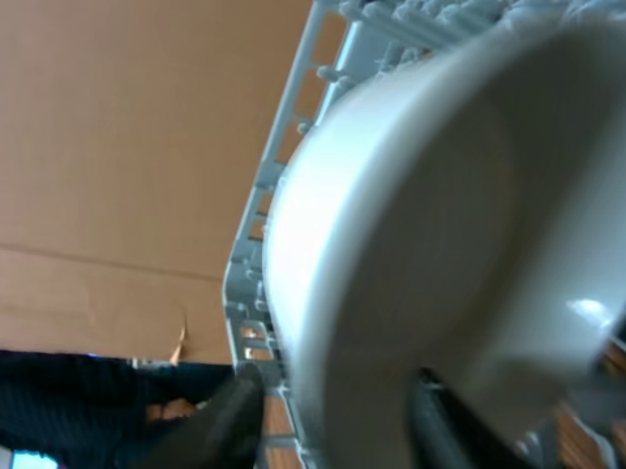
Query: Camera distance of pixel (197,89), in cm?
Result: It's roughly 51.0 centimeters from the lens.
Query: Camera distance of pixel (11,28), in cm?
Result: It's roughly 44.1 centimeters from the lens.
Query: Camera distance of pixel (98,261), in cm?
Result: It's roughly 55.7 centimeters from the lens.
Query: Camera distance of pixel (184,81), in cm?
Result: It's roughly 50.3 centimeters from the lens.
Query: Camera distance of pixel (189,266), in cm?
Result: It's roughly 59.6 centimeters from the lens.
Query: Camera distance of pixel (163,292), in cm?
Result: It's roughly 60.0 centimeters from the lens.
